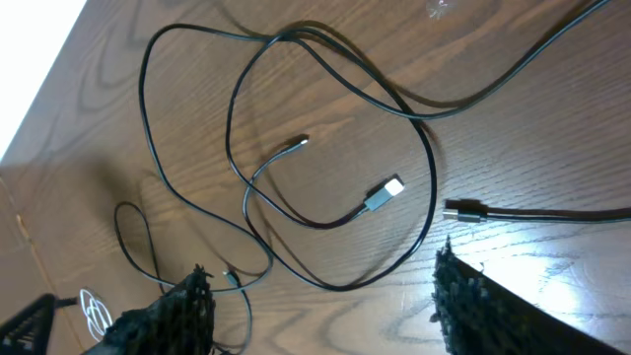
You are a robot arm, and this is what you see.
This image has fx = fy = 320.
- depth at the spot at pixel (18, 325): 15 in.
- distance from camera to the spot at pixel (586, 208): 9 in.
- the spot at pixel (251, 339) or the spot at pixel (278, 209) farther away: The spot at pixel (251, 339).
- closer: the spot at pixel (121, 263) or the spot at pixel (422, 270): The spot at pixel (422, 270).
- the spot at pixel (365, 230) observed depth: 13 in.
